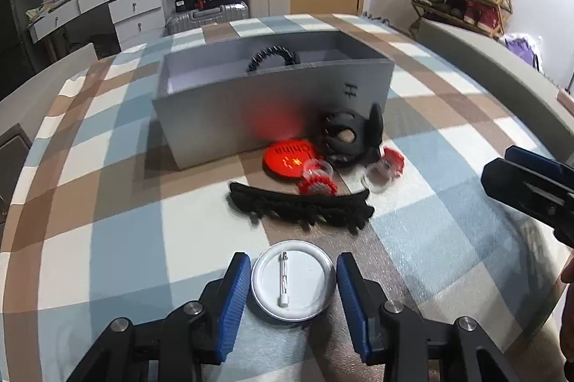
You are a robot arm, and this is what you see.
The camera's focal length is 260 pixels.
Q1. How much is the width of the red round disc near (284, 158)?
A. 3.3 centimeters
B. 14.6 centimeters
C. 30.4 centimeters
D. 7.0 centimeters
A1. A

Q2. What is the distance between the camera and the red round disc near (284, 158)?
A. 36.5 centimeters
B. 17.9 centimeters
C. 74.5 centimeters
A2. B

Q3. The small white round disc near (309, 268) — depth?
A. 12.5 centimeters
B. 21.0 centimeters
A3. A

